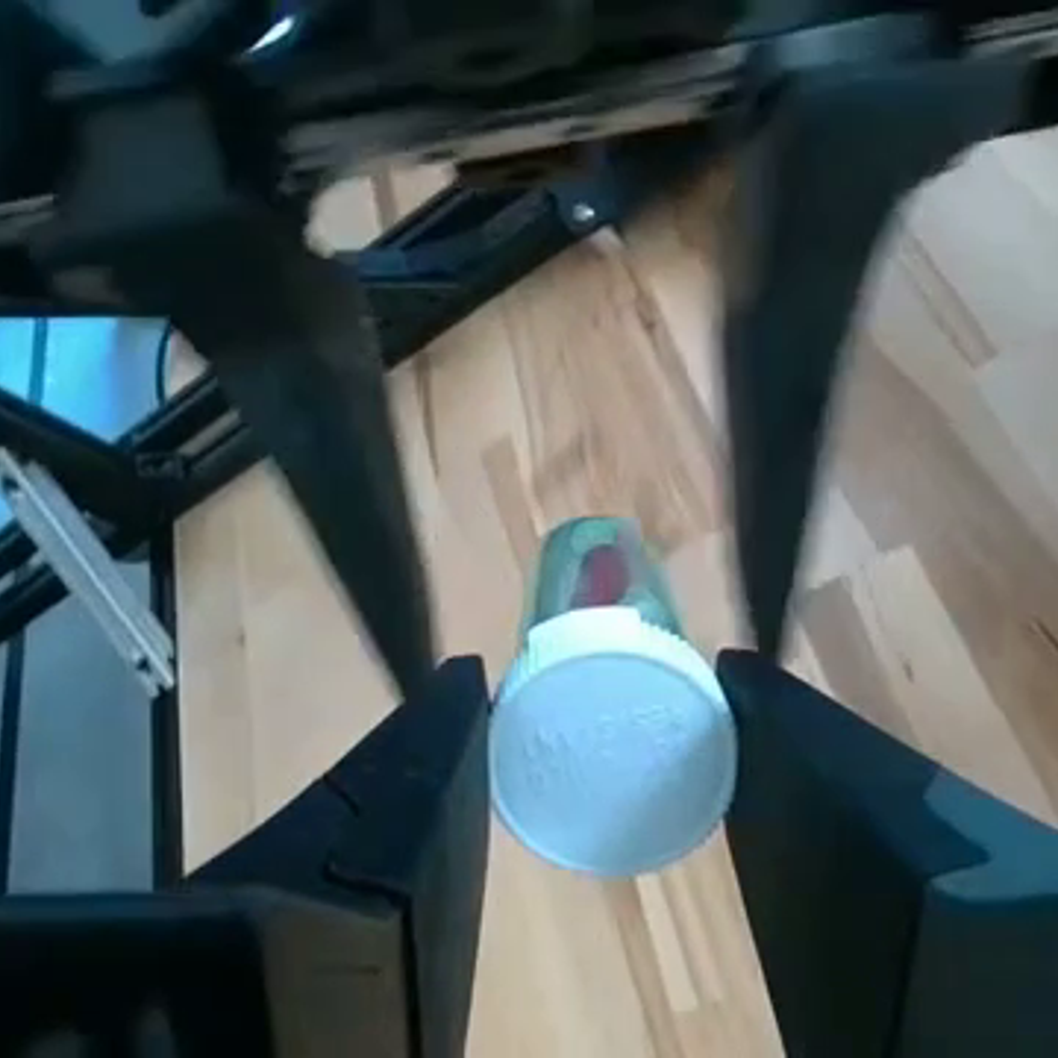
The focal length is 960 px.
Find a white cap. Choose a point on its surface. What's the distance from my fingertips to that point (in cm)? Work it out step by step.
Where the fingertips would meet: pixel (610, 692), depth ≈ 10.9 cm
White cap: pixel (609, 756), depth ≈ 9.5 cm
Forward = object depth - fingertip depth = 9.5 - 10.9 = -1.4 cm
Right of the fingertips ≈ -0.1 cm
Down from the fingertips ≈ 0.4 cm
Distance = √(forward² + right² + down²) = √((-1.4)² + (-0.1)² + 0.4²) = 1.5 cm
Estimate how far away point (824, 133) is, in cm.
12.3
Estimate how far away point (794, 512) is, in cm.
14.0
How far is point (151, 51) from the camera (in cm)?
11.2
